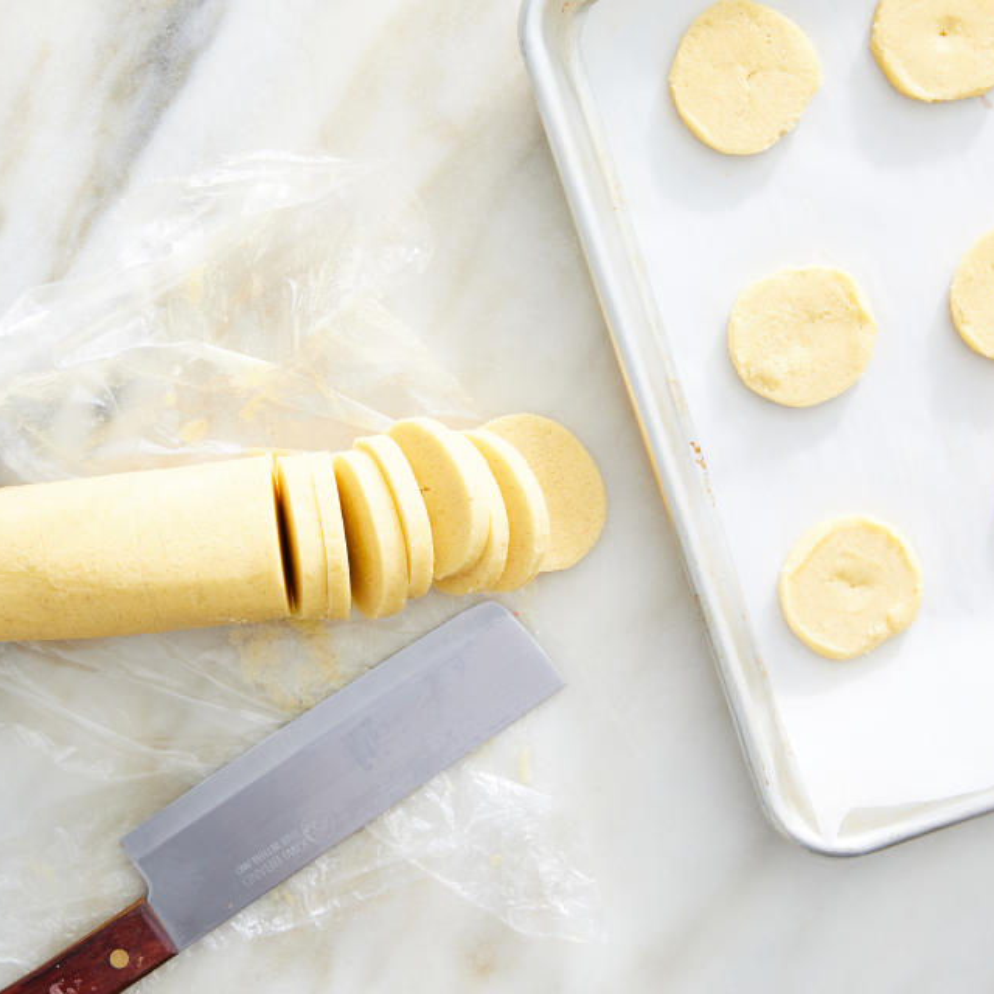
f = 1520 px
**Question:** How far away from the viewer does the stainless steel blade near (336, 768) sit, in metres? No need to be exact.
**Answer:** approx. 0.55 metres

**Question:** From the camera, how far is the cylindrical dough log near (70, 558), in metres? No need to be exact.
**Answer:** approx. 0.49 metres

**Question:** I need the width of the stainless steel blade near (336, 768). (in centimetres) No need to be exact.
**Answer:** approx. 4 centimetres

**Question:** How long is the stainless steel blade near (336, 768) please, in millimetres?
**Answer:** approx. 167 millimetres

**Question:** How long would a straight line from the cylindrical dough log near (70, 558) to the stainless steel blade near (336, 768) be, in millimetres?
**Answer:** approx. 127 millimetres

